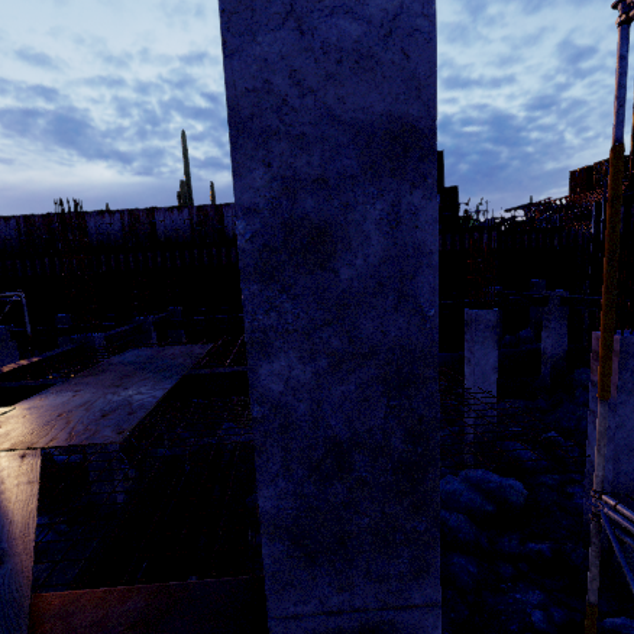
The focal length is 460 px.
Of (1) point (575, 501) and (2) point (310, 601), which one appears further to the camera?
(1) point (575, 501)

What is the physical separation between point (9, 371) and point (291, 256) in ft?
26.9

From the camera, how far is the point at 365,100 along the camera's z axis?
139 cm

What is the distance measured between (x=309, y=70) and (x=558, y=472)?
43.2 ft

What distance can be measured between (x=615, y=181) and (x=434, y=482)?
11.2ft

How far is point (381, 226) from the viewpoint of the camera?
143cm

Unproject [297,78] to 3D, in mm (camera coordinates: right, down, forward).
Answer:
(-58, -666, 1373)

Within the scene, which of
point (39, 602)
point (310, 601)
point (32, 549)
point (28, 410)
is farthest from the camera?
point (28, 410)

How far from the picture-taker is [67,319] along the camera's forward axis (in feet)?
67.5

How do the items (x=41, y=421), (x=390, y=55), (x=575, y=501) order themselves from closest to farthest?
(x=390, y=55), (x=41, y=421), (x=575, y=501)

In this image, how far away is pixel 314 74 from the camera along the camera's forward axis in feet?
4.52

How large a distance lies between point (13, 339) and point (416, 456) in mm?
18191

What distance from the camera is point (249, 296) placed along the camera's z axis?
4.63 feet

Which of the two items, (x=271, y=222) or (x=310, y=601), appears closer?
(x=271, y=222)

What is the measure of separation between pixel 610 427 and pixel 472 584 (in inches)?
128

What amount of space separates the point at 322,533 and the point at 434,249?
3.24 ft

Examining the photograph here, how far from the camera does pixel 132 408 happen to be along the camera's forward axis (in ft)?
15.3

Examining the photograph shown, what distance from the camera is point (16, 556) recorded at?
2.13 meters

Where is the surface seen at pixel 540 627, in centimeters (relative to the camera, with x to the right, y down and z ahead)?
(309, 431, 620)

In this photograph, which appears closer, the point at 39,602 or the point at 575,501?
the point at 39,602

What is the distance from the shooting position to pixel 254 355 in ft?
4.68

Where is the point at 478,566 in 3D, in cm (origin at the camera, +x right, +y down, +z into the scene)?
(270, 421, 756)

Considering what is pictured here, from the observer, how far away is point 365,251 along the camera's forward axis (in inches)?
56.3
